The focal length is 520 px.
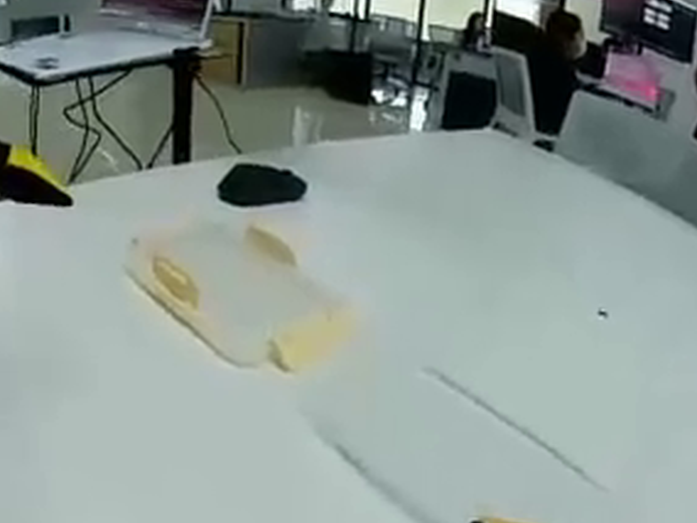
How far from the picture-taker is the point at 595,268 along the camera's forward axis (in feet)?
1.84

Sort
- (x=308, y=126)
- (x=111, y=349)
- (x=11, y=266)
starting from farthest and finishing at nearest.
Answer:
(x=308, y=126)
(x=11, y=266)
(x=111, y=349)

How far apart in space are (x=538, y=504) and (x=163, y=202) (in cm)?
46.4

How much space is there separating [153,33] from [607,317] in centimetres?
73.0

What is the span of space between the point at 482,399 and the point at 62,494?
271 millimetres

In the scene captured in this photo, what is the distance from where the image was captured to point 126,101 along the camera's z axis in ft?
10.28

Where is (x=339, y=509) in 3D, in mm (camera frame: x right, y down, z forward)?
(1, 129, 250)

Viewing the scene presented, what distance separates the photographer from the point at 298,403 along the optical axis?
0.31 metres

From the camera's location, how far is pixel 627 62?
2273 mm

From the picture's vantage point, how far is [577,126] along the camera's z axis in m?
1.03

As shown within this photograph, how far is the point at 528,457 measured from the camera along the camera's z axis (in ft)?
0.99

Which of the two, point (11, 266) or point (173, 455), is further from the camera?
point (11, 266)

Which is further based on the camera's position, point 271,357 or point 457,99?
point 457,99

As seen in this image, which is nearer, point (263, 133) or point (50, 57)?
point (50, 57)

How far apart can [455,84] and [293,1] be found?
7.471 ft

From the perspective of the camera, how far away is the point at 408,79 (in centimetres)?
429.6

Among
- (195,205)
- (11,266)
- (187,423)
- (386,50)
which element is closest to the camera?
(187,423)

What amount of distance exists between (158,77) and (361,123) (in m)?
1.62

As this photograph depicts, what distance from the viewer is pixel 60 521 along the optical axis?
201 mm

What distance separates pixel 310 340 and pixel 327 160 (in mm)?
412

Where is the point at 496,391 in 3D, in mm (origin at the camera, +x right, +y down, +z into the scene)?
(110, 90, 354)

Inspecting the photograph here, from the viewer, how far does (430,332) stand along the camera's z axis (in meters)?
0.40

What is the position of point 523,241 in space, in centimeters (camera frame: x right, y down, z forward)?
(21.1, -2.3, 59.3)
